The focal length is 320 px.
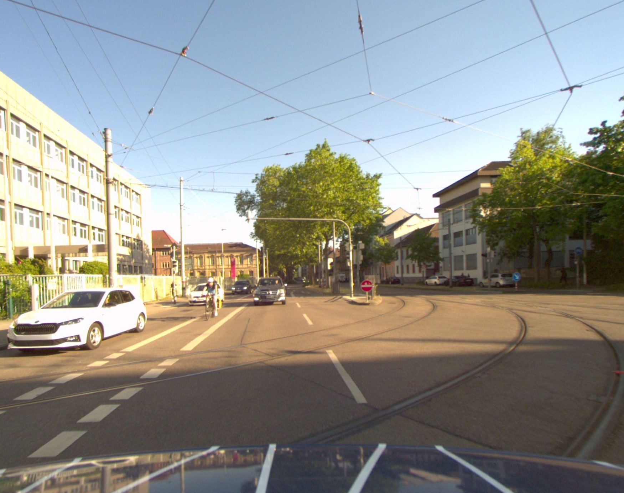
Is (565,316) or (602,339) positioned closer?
(602,339)

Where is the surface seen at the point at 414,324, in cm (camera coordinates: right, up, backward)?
(344, -274, -1146)

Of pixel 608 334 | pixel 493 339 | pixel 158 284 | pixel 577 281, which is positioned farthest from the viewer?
pixel 577 281

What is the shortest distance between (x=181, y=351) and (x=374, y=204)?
2691 cm

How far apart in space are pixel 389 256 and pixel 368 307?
55163 millimetres

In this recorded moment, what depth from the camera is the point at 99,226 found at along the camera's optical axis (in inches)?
1814

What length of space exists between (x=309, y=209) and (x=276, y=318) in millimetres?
19106

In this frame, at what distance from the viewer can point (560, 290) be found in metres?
30.6

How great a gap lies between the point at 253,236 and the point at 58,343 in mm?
52298

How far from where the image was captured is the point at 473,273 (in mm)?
49954

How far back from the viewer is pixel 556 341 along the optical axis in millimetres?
8454

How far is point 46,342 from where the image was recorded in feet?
19.2

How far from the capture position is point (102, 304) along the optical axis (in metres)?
8.97

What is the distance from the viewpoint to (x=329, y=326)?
1109 centimetres

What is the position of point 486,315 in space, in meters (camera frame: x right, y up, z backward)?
(6.82, -2.83, -13.72)

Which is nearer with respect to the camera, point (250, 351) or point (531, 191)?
point (250, 351)

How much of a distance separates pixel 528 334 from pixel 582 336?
3.75 feet

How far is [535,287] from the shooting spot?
32690 mm

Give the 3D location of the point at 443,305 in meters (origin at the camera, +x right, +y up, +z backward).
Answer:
(7.02, -3.32, -18.60)

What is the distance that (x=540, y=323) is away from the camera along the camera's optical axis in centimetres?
1162

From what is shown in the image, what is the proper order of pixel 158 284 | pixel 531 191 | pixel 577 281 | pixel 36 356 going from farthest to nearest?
pixel 577 281
pixel 531 191
pixel 158 284
pixel 36 356

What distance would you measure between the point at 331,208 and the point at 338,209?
5.95 ft

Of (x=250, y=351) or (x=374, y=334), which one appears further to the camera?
(x=374, y=334)
